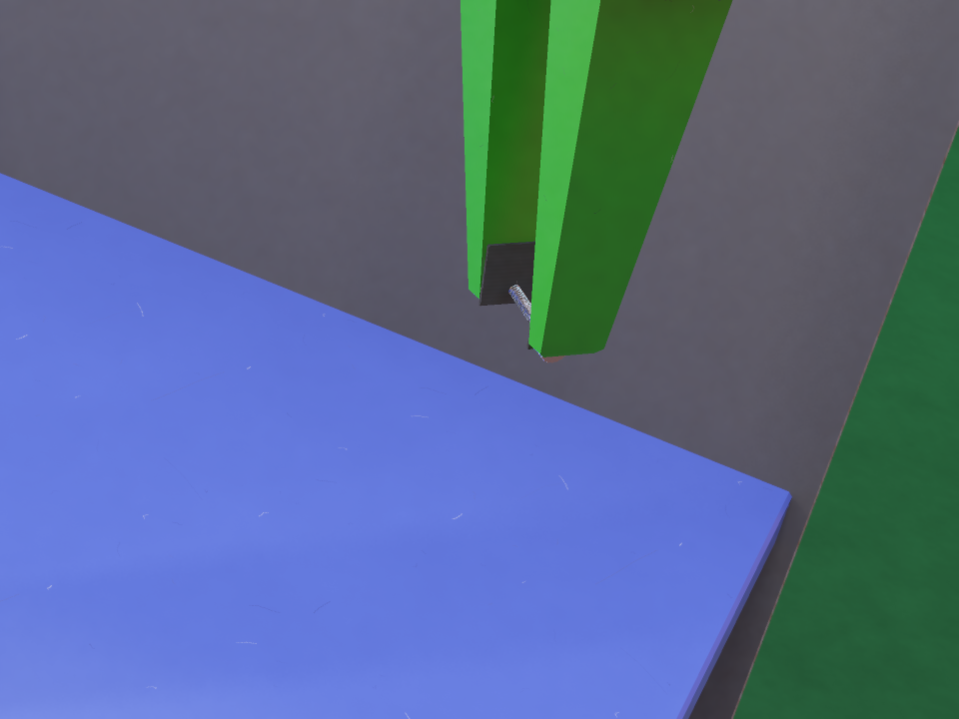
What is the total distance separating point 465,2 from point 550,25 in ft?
0.140

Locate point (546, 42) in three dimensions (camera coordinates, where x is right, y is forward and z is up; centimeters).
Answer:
(1.5, 70.6, 7.3)

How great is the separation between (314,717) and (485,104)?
1.686 ft

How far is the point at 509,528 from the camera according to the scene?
1328 mm

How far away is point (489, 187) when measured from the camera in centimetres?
71.6

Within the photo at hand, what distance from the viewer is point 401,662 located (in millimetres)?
1224

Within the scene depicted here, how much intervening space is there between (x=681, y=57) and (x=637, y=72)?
0.035 feet

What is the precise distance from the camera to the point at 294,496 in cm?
130.6

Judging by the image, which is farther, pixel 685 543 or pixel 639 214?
pixel 685 543

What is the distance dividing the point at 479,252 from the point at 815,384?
684mm

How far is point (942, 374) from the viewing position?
11.578 feet

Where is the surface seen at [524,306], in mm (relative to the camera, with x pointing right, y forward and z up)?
(11, 723, 13)

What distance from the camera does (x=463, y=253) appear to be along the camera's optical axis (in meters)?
1.419

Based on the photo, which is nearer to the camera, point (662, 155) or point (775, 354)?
point (662, 155)

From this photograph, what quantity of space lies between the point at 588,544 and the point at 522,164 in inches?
24.83

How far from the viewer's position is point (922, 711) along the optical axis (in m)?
2.929

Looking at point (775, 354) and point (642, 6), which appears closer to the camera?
point (642, 6)

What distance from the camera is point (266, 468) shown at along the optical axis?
1318mm

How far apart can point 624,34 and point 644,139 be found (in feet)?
0.096

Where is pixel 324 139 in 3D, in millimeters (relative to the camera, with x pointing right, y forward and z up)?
(-71, 1417, 101)

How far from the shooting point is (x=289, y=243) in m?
1.445
